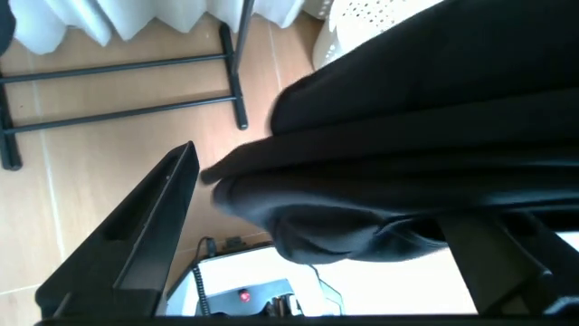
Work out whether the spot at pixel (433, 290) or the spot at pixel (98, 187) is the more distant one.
That's the spot at pixel (433, 290).

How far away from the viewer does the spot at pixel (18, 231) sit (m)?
It's roughly 0.935m from the lens.

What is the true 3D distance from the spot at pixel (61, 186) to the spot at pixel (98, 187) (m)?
About 0.111m.

